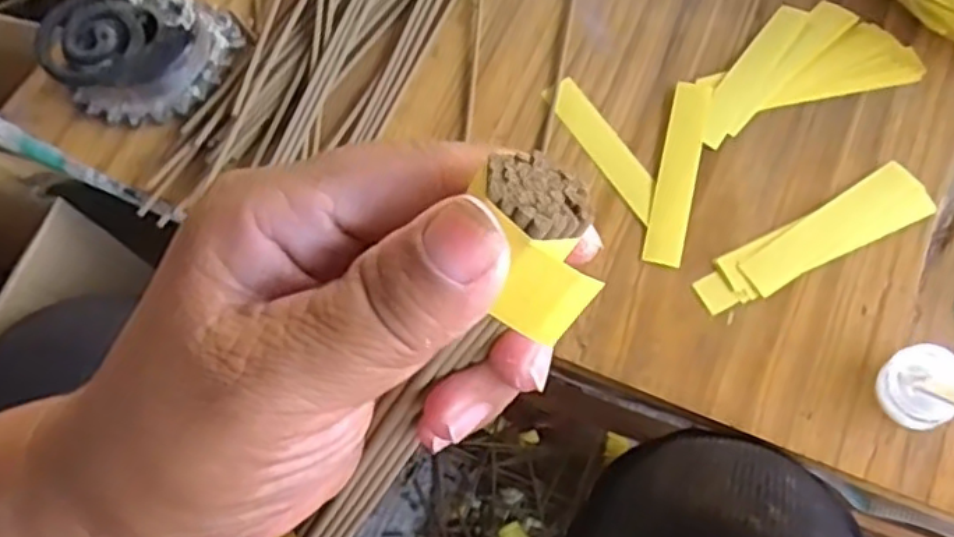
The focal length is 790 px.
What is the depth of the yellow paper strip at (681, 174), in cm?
42.8
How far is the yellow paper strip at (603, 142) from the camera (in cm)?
43.6
